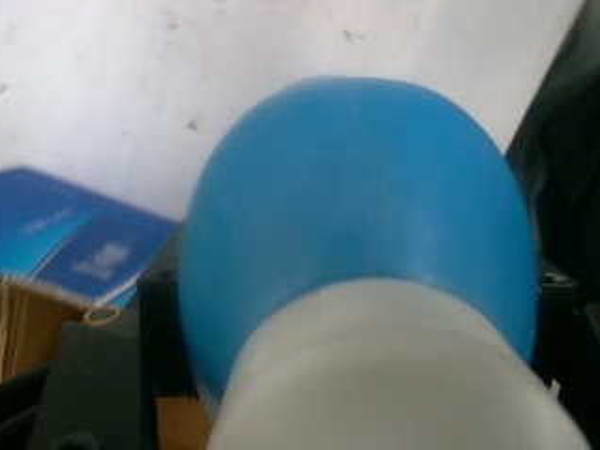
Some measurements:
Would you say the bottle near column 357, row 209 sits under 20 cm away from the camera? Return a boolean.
true
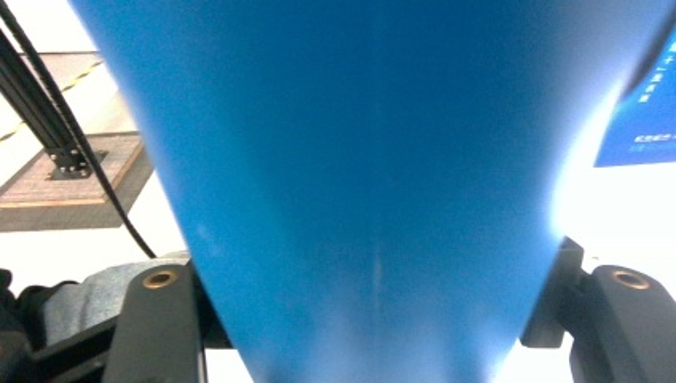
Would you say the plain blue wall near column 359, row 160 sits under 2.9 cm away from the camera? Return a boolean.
false
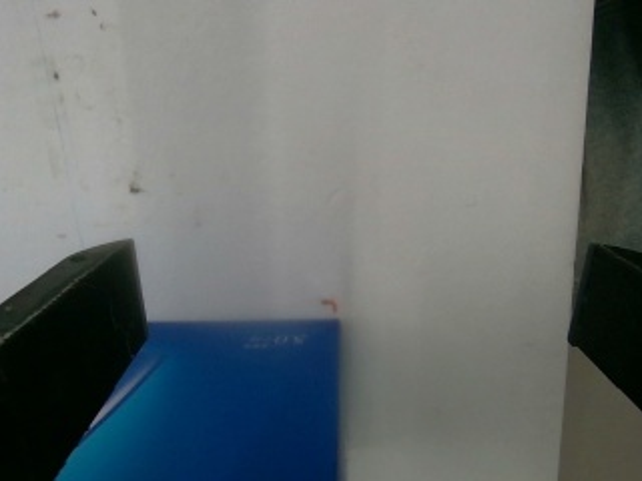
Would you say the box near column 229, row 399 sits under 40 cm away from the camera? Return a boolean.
true
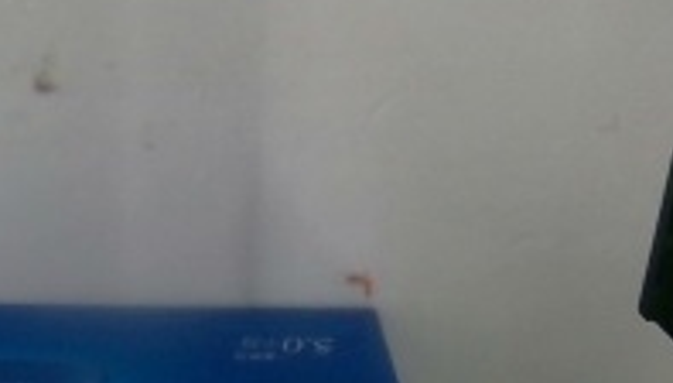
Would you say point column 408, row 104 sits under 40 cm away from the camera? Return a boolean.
true
